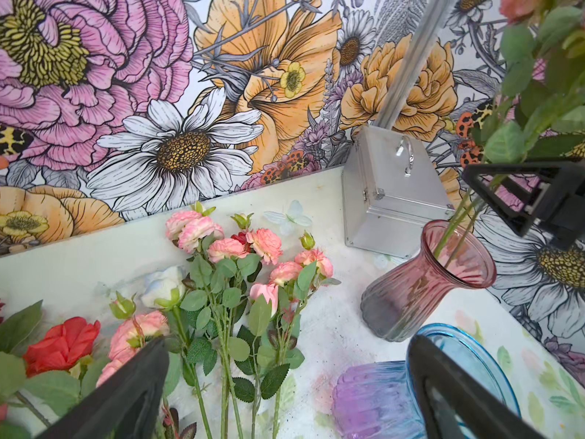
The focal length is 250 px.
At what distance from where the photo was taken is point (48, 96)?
318 mm

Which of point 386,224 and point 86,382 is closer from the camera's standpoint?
point 86,382

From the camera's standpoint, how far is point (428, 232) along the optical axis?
33.9 centimetres

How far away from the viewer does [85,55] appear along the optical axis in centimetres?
31.1

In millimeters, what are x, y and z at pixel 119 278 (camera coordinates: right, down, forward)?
(-300, 96, 429)

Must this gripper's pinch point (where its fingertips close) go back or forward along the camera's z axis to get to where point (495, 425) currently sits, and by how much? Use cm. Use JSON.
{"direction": "back", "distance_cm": 3.7}

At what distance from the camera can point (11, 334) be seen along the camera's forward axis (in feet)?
1.118

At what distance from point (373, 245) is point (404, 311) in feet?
0.607

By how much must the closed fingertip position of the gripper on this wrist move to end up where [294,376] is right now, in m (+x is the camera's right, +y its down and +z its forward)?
(0.003, 0.183, 0.299)

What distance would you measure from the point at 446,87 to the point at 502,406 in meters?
0.703

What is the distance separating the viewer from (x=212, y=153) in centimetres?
51.3

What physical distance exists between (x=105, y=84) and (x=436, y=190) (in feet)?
1.928

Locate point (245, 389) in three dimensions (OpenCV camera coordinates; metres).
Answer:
(-0.070, 0.234, 0.369)

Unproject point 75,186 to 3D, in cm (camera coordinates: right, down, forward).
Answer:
(-36.7, -5.4, 41.5)

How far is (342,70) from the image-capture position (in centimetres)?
54.3

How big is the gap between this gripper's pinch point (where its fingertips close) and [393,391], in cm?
23.5

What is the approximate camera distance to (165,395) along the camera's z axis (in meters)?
0.319

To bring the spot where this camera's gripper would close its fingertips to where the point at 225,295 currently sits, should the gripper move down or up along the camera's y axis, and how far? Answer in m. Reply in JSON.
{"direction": "down", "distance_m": 0.064}

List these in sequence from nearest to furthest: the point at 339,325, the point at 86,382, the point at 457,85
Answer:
1. the point at 86,382
2. the point at 339,325
3. the point at 457,85

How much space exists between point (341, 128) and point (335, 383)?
567mm

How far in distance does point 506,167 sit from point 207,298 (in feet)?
1.357

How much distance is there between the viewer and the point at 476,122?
55.7 centimetres

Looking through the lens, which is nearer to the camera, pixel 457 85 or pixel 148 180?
pixel 148 180

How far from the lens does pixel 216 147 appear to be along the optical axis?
511mm

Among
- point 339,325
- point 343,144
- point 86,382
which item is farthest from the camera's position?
point 343,144

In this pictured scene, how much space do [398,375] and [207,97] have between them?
1.548 feet
